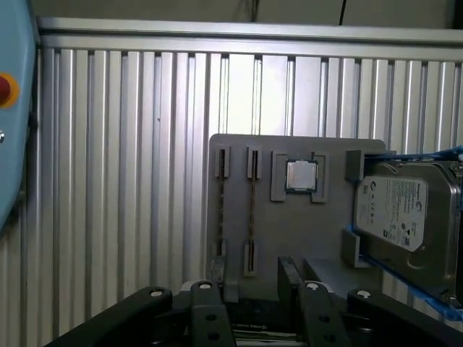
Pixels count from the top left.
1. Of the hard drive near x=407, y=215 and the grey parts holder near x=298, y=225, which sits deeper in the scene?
the grey parts holder
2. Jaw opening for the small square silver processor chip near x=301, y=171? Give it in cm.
roughly 3.4 cm
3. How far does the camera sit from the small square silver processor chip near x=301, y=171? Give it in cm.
roughly 32.1 cm
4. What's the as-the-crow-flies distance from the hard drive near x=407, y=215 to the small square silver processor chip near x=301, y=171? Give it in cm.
roughly 11.6 cm
